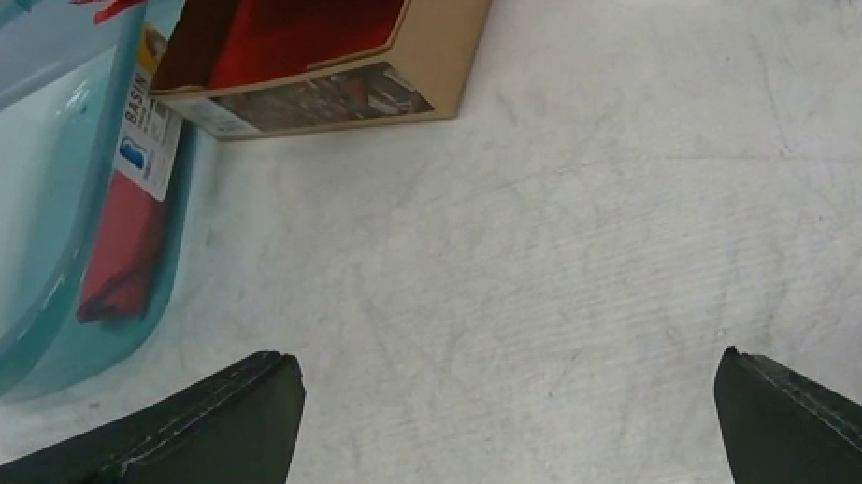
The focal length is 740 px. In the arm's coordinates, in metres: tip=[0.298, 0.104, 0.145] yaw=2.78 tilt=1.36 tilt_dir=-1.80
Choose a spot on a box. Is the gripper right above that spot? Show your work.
Box: at (406, 81)
Spot straight below the gripper: (709, 477)
Gap right in the image ≈ -0.122 m
Gap up in the image ≈ 0.203 m
Image right, in the arm's axes = (cos(yaw), sin(yaw)) = (cos(2.78), sin(2.78)) = (-0.935, 0.354)
Image up, in the arm's axes = (-sin(yaw), cos(yaw)) = (-0.354, -0.935)
Move = gap right · image right + gap up · image up = -0.122 · (-0.935, 0.354) + 0.203 · (-0.354, -0.935) = (0.042, -0.233) m
New position = tip + move = (0.298, 0.104) + (0.042, -0.233) = (0.340, -0.129) m
Distance to move = √(0.042² + (-0.233)²) = 0.237 m
Lined up (within 0.02 m)? 0.237 ≥ 0.02, so no
